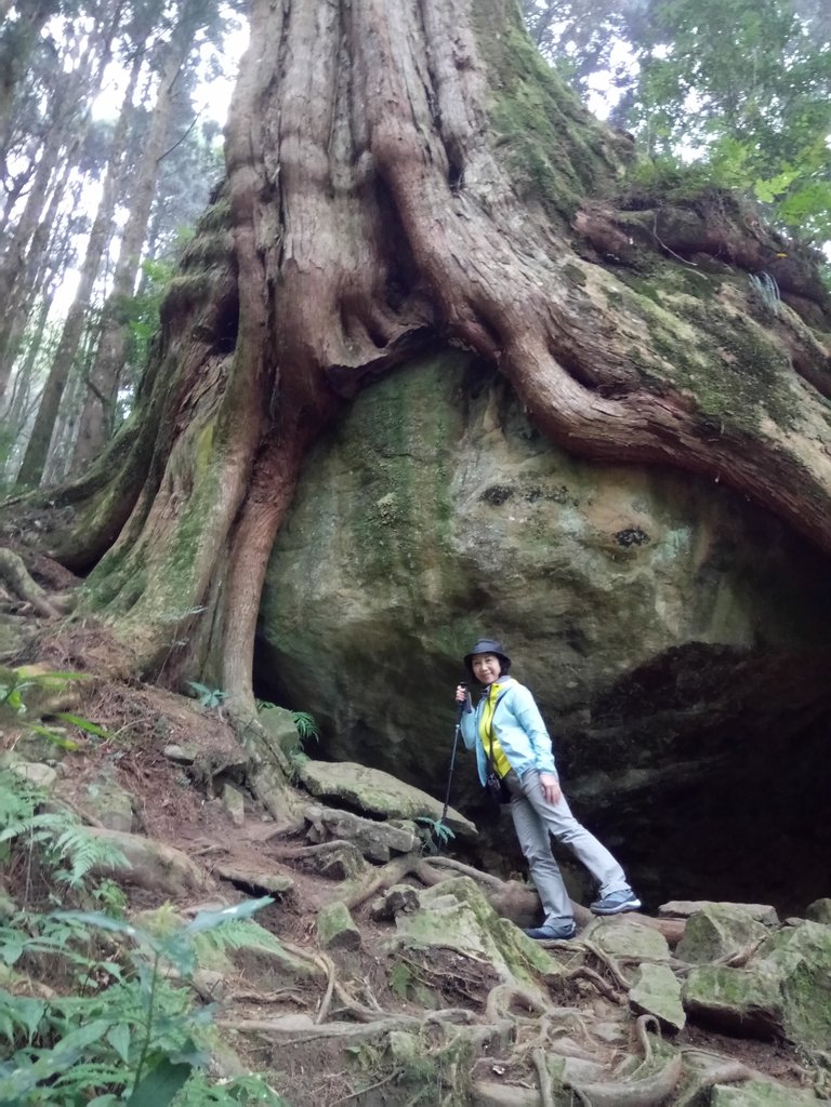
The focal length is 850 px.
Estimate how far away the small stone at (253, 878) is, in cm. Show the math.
Edges: (212, 871), (294, 886)
Real size ≈ 36.6 cm
Size in pixels = √((294 − 212)² + (886 − 871)²) = 83 px
Depth = focal length × real size ÷ size in pixels = 850 × 36.6 ÷ 83 = 374.8 cm
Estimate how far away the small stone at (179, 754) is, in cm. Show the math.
Edges: (162, 750), (196, 759)
Real size ≈ 19.4 cm
Size in pixels = √((196 − 162)² + (759 − 750)²) = 35 px
Depth = focal length × real size ÷ size in pixels = 850 × 19.4 ÷ 35 = 471.1 cm
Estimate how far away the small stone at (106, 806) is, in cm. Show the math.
Edges: (77, 802), (134, 802)
Real size ≈ 25.3 cm
Size in pixels = 134 − 77 = 57 px
Depth = focal length × real size ÷ size in pixels = 850 × 25.3 ÷ 57 = 377.3 cm
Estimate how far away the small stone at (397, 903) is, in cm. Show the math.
Edges: (369, 914), (418, 892)
Real size ≈ 25.6 cm
Size in pixels = √((418 − 369)² + (914 − 892)²) = 54 px
Depth = focal length × real size ÷ size in pixels = 850 × 25.6 ÷ 54 = 403.0 cm
